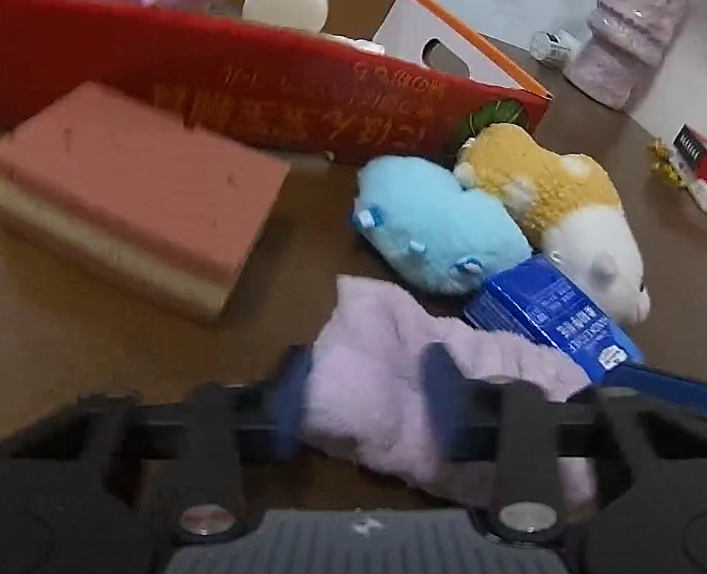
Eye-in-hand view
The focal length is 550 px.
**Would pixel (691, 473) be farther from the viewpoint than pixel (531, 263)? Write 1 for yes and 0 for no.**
0

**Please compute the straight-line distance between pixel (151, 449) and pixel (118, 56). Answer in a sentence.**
A string stretched from pixel (151, 449) to pixel (118, 56) would measure 17.4 cm.

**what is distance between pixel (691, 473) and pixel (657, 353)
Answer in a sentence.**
A straight line from pixel (691, 473) to pixel (657, 353) would be 25.5 cm long.

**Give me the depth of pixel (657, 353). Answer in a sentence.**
In camera coordinates, pixel (657, 353) has a depth of 28.3 cm.

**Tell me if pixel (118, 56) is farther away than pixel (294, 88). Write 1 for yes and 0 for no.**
0

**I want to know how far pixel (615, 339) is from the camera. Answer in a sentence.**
Judging by eye, pixel (615, 339) is 22.5 cm from the camera.

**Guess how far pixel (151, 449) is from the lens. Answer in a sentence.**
The camera is separated from pixel (151, 449) by 9.8 cm.

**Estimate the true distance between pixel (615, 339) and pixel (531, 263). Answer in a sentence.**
Between pixel (615, 339) and pixel (531, 263), the distance is 5.3 cm.

